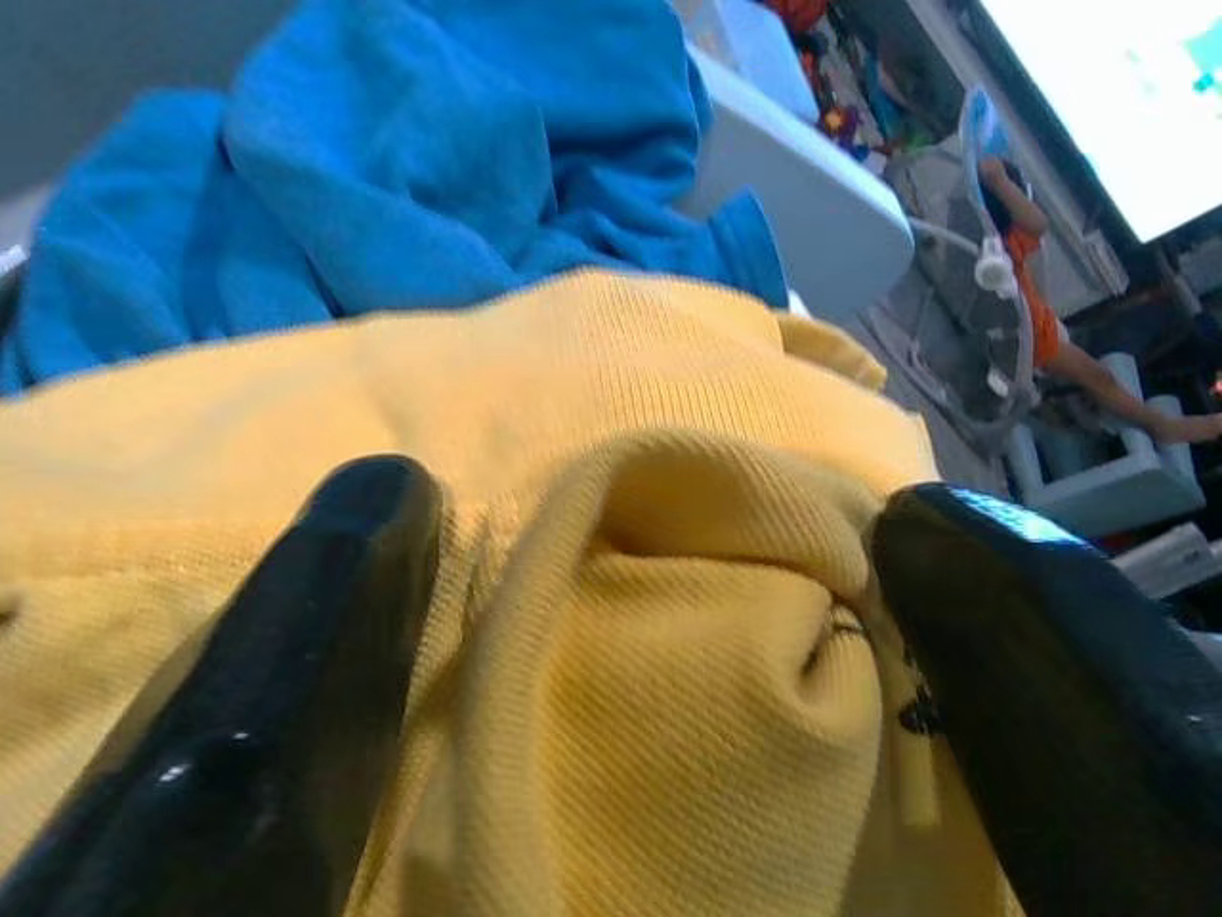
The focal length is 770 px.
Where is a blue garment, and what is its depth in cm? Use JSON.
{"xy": [409, 153], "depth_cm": 17.5}
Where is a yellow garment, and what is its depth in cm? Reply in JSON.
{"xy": [655, 702], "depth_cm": 7.7}
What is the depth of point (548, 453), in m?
0.105
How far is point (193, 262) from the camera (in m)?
0.163
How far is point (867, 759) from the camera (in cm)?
8.0
